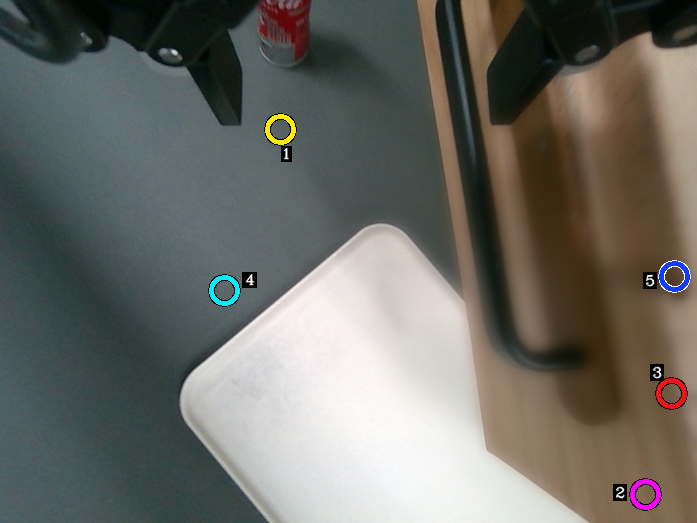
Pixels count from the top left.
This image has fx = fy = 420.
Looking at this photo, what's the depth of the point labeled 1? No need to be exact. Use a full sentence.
The camera sees the point labeled 1 at a depth of 44 cm.

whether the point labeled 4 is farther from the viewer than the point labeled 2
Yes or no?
yes

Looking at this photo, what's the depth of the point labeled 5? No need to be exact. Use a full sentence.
From the lens, the point labeled 5 is about 11 cm away.

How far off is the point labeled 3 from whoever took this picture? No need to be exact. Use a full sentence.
The distance between the lens and the point labeled 3 is 12 cm.

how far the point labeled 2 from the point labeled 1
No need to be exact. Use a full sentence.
The actual distance between the point labeled 2 and the point labeled 1 is close to 40 cm.

